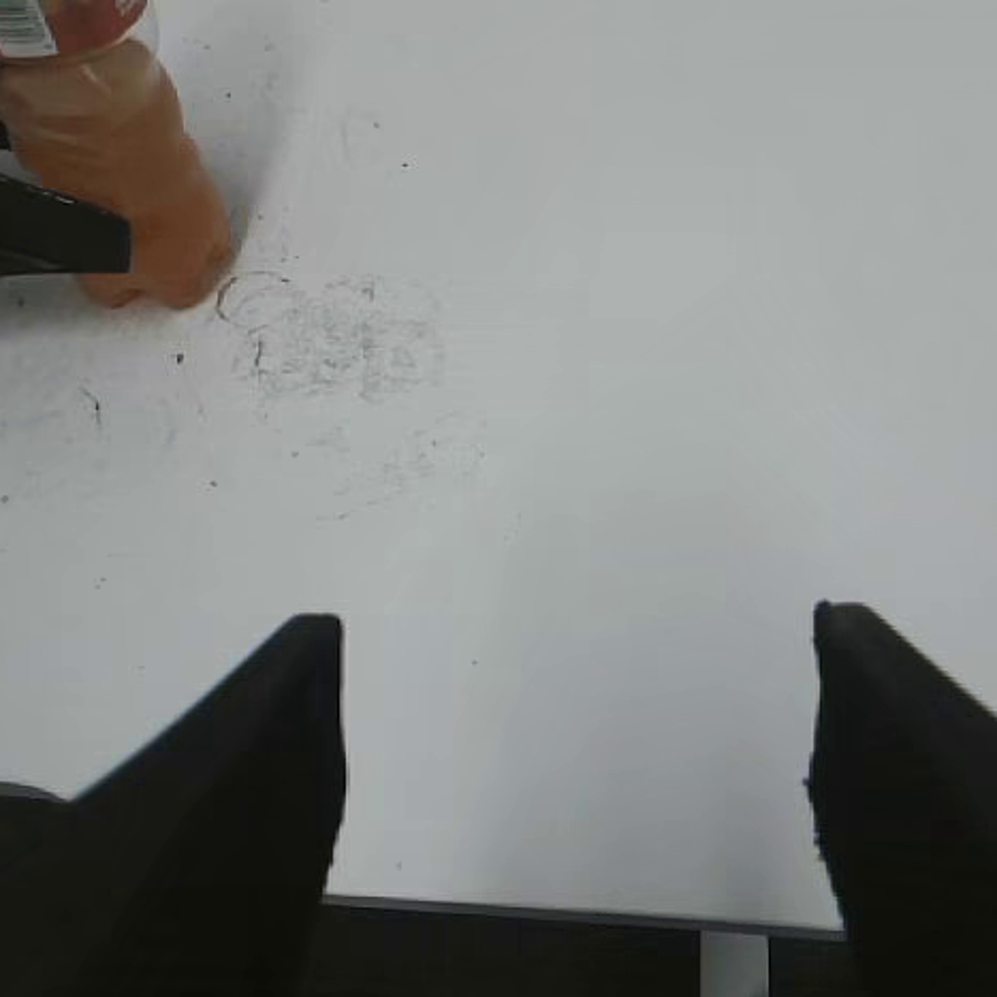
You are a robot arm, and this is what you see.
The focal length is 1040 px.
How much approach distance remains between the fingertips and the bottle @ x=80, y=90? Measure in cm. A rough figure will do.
Roughly 24 cm.
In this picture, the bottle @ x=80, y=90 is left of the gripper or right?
I'm going with left.
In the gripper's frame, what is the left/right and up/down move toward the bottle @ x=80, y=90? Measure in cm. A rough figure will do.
Move the gripper 15 cm left and 5 cm up.
